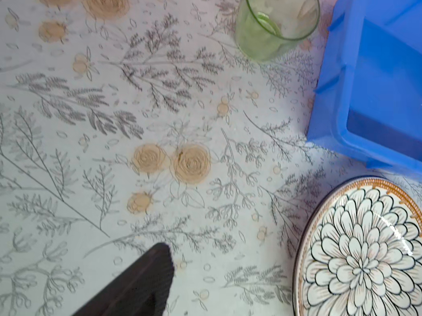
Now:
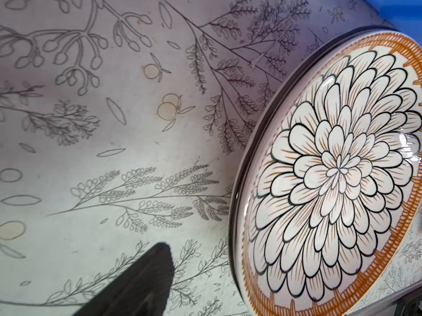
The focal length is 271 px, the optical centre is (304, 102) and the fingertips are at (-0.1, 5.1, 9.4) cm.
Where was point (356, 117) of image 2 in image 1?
[367, 231]
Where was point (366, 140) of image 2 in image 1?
[379, 247]
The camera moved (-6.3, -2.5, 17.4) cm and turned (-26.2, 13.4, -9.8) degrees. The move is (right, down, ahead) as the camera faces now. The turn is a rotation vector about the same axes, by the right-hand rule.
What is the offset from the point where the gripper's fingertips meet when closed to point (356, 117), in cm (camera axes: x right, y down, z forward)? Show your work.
In image 1: (367, 231)
Lens distortion: small
Without the rotation = (367, 231) rotated by (26.2, -13.4, 9.8) degrees = (289, 100)
Disparity in x = 289 - 356 = -67 px
Pixels from centre = 289 - 304 = -15 px
Depth = (focal length * move right - pixels from centre * move ahead) / disparity = (271 * (-6.3) - (-15) * 17.4) / (-67) = (-1707.3 - (-261)) / (-67) = -1446.3 / (-67) = 21.6 cm
Right of the camera = (x - centre x) * depth / focal length = (356 - 304) * 21.6 / 271 = 4.1 cm
Down from the camera = (y - centre y) * depth / focal length = (117 - 102) * 21.6 / 271 = 1.2 cm
From the fingertips = (right, down, depth) - fingertips = (4.1, 1.2, 21.6) - (-0.1, 5.1, 9.4) = (4.2, -3.9, 12.2) cm
Is that point where the fingertips would close? no
